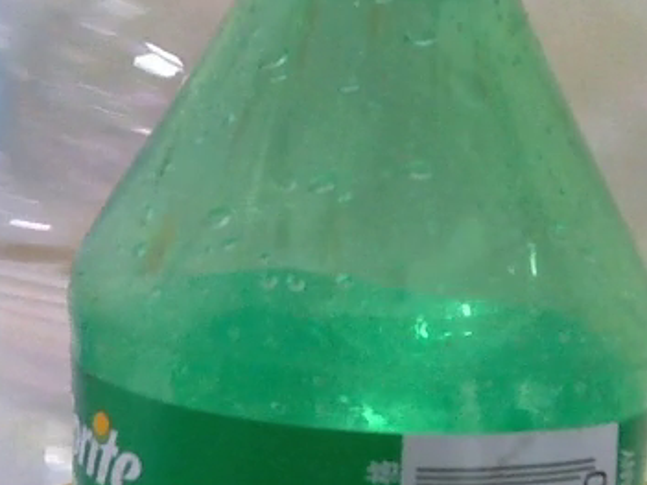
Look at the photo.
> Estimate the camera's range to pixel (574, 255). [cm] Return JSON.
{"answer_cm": 5.9}
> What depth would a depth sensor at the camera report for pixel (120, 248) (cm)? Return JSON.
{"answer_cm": 6.0}
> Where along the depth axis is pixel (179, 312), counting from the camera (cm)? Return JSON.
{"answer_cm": 5.4}
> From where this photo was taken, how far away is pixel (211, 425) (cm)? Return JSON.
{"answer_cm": 5.1}
